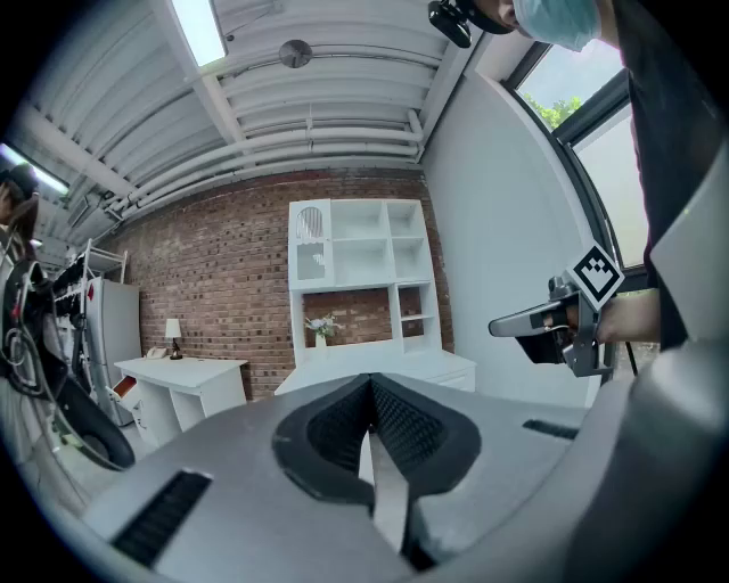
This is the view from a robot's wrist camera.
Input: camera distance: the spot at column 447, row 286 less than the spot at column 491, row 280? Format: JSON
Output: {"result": false}
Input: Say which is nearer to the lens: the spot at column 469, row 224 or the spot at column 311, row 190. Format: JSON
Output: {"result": "spot at column 469, row 224"}
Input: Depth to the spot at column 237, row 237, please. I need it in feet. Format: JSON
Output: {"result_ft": 4.6}
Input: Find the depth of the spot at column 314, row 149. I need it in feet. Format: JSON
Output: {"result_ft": 4.2}
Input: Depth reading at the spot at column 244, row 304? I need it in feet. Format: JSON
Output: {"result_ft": 4.4}
